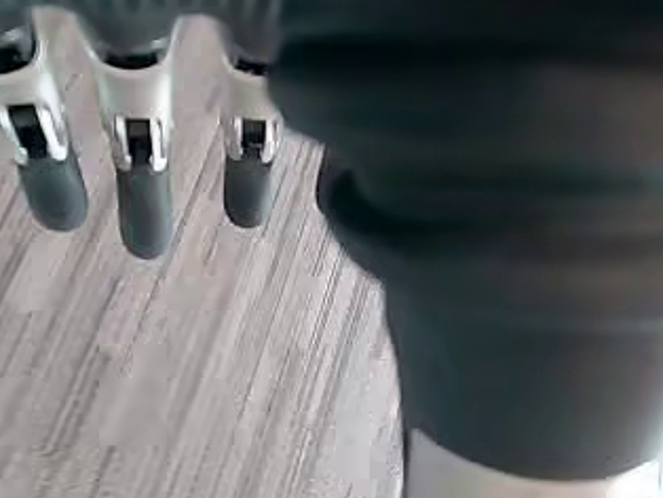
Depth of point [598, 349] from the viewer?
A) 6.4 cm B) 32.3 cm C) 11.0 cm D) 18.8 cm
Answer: A
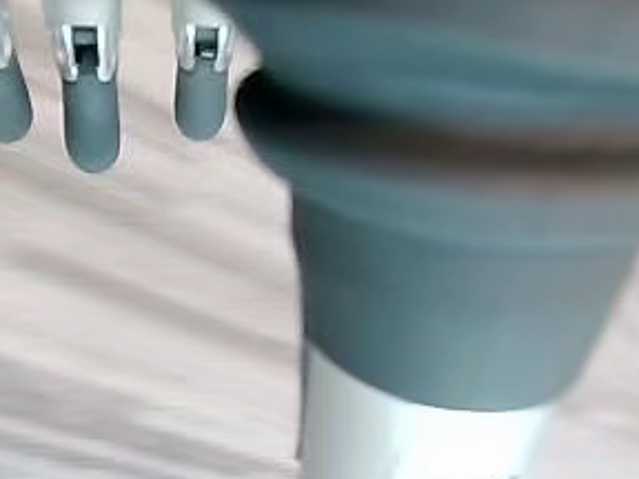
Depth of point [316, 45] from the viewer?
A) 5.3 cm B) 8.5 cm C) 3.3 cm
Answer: A
